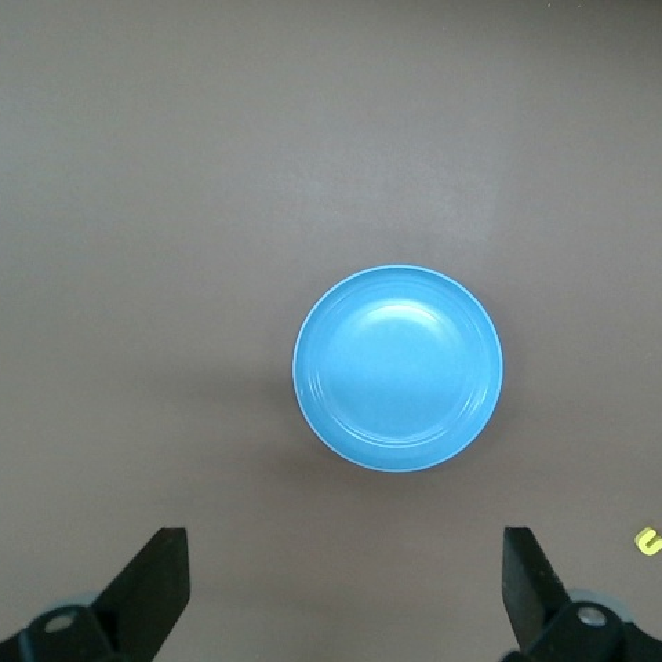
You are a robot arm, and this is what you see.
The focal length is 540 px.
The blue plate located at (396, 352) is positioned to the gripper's right.
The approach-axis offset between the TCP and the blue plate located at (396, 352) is 35.7 centimeters.
